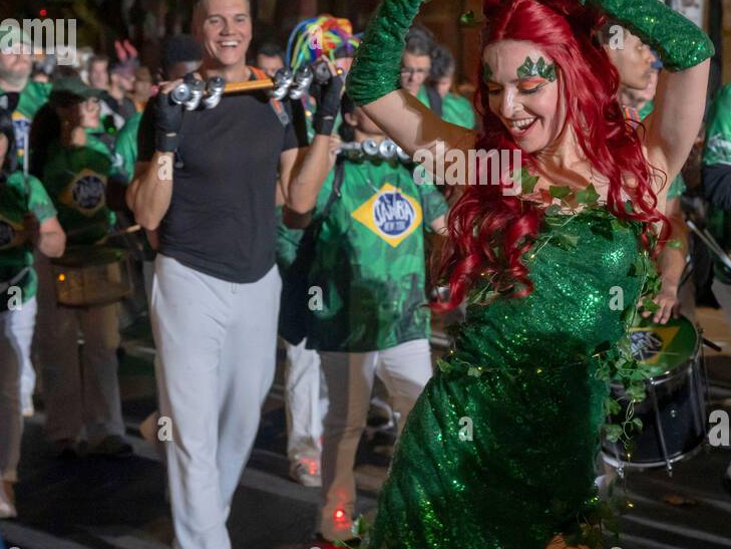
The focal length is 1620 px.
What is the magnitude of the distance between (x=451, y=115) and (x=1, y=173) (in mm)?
2917

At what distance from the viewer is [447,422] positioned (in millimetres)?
3564

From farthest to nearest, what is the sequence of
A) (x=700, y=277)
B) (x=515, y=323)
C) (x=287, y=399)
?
1. (x=700, y=277)
2. (x=287, y=399)
3. (x=515, y=323)

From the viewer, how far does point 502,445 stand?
354 centimetres

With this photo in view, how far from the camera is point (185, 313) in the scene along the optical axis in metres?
5.73

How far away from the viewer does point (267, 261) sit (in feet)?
19.5

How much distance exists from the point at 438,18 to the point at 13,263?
762 inches

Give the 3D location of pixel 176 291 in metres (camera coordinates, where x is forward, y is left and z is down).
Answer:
(5.75, 0.66, 0.06)

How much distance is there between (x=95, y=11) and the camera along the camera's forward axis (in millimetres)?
23985

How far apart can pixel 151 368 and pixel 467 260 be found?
7.66m

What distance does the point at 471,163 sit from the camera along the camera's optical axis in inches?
149

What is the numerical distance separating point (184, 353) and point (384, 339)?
1161 mm

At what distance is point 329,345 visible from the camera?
6697 mm

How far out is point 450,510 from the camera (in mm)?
3551

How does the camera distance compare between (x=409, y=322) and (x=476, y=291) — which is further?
(x=409, y=322)

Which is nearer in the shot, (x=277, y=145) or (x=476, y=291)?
(x=476, y=291)

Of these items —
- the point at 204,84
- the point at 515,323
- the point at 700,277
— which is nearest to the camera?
the point at 515,323

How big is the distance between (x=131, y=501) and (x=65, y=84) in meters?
2.33

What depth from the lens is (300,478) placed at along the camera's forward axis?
7.94 m

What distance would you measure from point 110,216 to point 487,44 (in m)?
5.67

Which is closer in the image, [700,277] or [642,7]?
[642,7]

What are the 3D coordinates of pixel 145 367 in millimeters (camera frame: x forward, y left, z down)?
(11153, 1487, 631)

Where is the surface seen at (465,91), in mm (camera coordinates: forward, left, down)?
(12978, -805, -1468)
